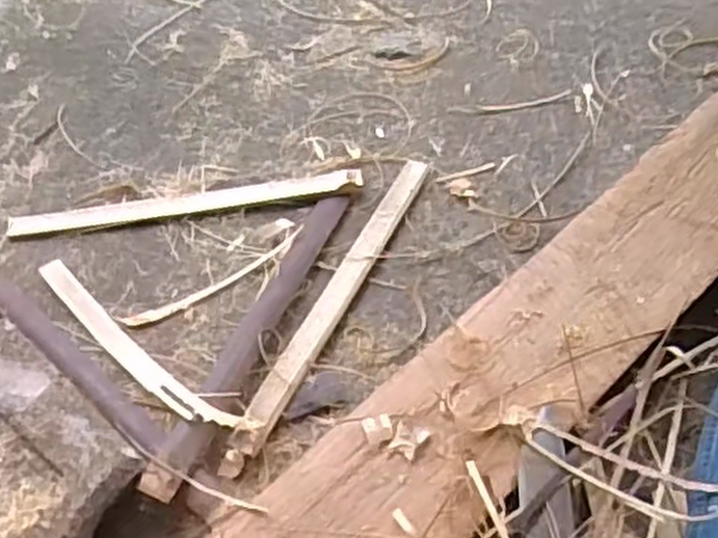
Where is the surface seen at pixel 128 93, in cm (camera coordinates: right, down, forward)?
(-24.8, -18.8, 89.5)

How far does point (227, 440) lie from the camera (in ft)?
2.22

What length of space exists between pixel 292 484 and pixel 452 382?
0.484 ft

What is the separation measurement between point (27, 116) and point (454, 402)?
0.56 metres

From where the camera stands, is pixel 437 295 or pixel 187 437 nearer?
pixel 187 437

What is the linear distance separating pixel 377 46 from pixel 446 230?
0.836 ft

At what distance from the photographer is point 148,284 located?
2.534ft

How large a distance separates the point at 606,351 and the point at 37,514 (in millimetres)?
444

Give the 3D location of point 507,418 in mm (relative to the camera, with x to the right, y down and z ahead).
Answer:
(113, 114, 631)

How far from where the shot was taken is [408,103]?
0.89 metres

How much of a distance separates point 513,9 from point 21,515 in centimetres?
73.5

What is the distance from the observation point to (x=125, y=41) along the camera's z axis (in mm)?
938

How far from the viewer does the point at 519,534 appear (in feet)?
1.96

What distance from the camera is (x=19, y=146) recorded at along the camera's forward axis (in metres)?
0.86

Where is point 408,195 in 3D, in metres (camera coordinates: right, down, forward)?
(0.049, -0.072, 0.819)

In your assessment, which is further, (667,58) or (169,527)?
(667,58)

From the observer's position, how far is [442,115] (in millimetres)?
882

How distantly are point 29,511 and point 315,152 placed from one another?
442 millimetres

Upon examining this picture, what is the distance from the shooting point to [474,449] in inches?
24.74

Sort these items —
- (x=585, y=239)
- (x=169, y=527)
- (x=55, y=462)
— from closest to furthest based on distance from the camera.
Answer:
(x=55, y=462) → (x=169, y=527) → (x=585, y=239)

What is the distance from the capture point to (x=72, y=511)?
22.20 inches

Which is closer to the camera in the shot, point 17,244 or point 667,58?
point 17,244

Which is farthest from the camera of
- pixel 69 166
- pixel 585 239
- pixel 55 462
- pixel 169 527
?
pixel 69 166
